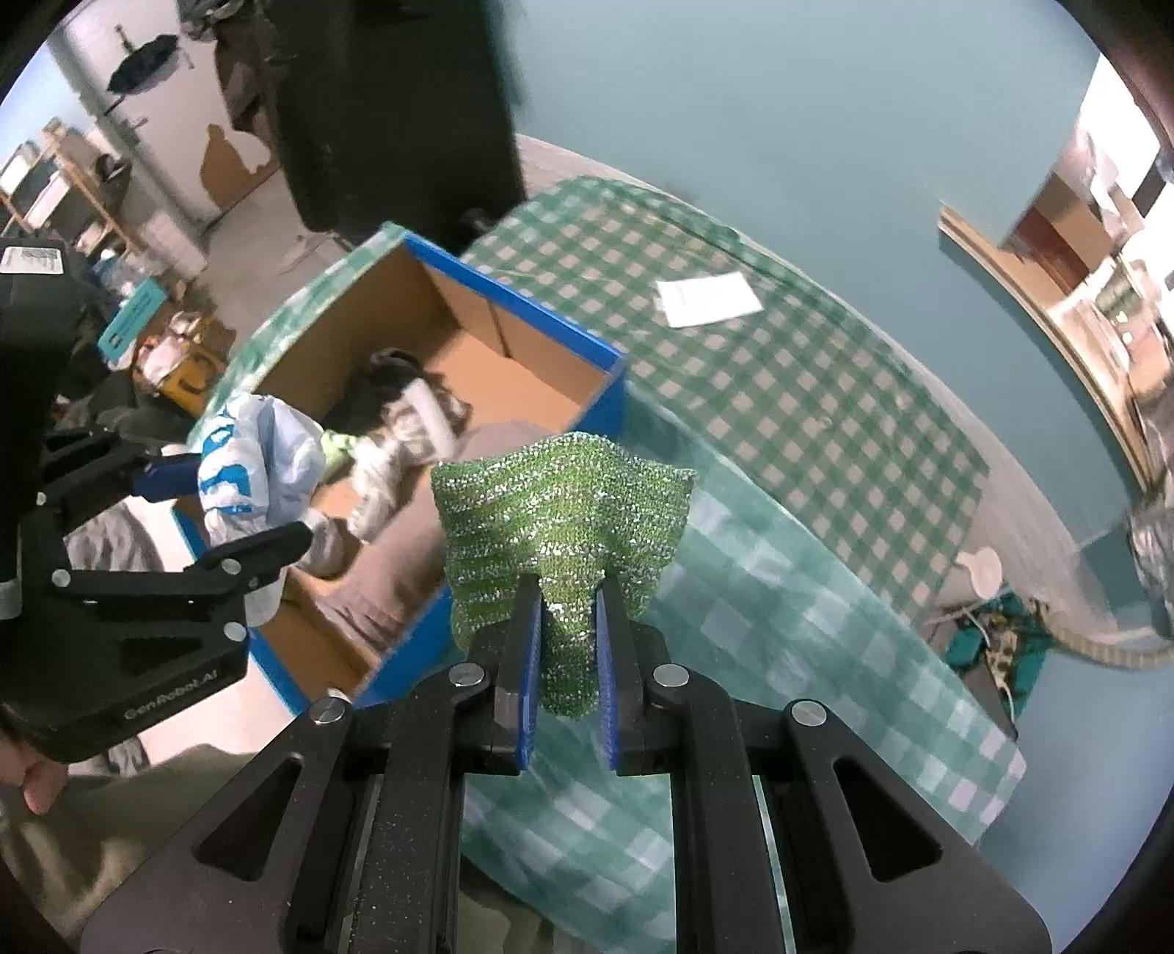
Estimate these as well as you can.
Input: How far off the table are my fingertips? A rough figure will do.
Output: 8 in
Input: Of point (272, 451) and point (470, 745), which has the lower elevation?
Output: point (272, 451)
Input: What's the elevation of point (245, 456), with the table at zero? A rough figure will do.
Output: 9 in
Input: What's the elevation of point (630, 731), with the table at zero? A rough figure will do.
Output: 10 in
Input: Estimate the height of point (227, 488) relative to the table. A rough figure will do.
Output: 9 in
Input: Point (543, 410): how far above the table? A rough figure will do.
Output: 0 in
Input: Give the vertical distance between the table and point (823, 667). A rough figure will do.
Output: 0 in
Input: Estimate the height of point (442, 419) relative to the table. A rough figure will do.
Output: 1 in
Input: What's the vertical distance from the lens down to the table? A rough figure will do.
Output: 13 in
